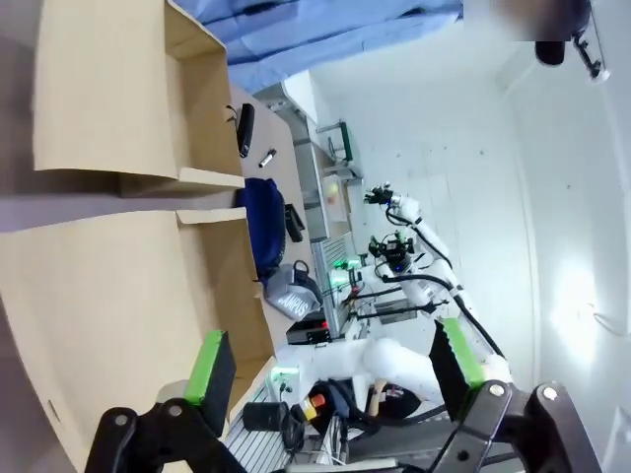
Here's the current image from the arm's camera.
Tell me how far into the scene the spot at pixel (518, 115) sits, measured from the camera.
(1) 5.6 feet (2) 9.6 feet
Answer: 2
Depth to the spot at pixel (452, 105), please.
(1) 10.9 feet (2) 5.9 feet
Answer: 1
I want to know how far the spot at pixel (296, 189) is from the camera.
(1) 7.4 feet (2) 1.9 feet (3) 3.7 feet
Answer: 3
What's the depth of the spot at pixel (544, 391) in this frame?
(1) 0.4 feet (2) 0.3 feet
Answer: 2
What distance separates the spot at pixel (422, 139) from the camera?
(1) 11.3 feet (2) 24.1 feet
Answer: 1
